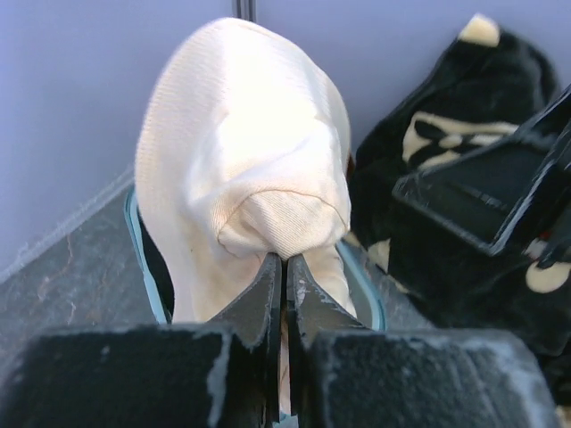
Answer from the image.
Prompt: What's the spatial distance between the point at [280, 214] and the point at [252, 161]? In cm, please.
Response: 3.5 centimetres.

Prompt: Estimate how far from the lens the point at [280, 214] is. In cm, please.
Response: 14.5 centimetres.

Prompt: From the camera's viewpoint, is the point at [184, 275] closer in than the point at [399, 225]? True or false?
Response: True.

Prompt: Depth check: is the point at [364, 61] in front of the point at [246, 70] from the camera's point of view? True or false?
Response: False.

Prompt: Depth reading at the point at [252, 161]? In cm, please.
Response: 16.5 centimetres.

